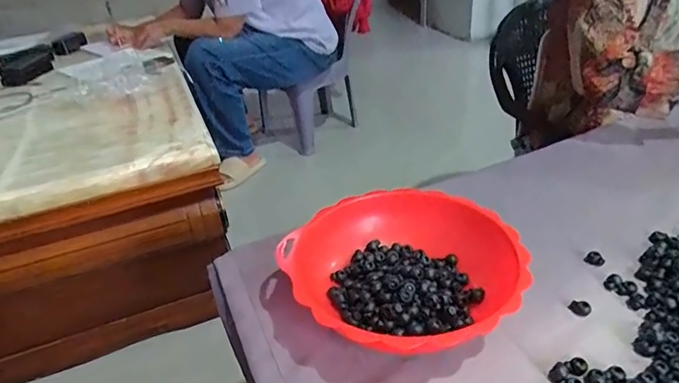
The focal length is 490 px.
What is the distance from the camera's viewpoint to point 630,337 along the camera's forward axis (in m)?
0.493

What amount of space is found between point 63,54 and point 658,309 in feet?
7.385

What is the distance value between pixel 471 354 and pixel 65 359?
3.703 feet

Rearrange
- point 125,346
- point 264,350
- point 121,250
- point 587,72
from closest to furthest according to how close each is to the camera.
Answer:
point 264,350, point 587,72, point 121,250, point 125,346

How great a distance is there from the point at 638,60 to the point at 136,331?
1249mm

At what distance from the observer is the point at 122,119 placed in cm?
127.9

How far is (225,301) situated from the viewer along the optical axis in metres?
0.570

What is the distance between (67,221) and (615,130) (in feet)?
3.604

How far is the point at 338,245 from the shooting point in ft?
1.903

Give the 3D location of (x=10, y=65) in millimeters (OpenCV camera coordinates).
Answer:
(-1185, -454, 1761)

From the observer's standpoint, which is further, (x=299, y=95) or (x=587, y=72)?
(x=299, y=95)

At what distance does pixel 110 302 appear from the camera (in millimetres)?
1175

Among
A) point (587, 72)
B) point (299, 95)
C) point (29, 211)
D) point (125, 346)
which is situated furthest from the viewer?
point (299, 95)

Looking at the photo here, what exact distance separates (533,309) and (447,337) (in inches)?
6.13

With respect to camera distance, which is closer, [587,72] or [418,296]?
[418,296]

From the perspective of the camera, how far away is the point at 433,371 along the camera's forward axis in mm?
471

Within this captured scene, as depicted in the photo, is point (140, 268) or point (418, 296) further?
point (140, 268)

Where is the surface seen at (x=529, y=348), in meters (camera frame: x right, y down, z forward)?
(0.190, 0.157, 0.487)

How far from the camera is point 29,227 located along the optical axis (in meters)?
1.005

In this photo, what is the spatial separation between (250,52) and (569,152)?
1265 millimetres

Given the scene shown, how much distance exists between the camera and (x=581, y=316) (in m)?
0.519

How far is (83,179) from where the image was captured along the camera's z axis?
3.299 ft

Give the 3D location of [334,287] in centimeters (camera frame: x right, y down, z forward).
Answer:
(-0.5, 10.8, 55.0)
